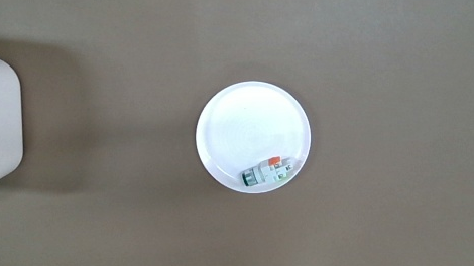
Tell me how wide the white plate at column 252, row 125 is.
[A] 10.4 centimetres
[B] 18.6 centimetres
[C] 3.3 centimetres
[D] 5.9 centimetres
[B]
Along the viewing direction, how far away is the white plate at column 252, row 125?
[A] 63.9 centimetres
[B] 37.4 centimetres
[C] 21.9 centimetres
[A]
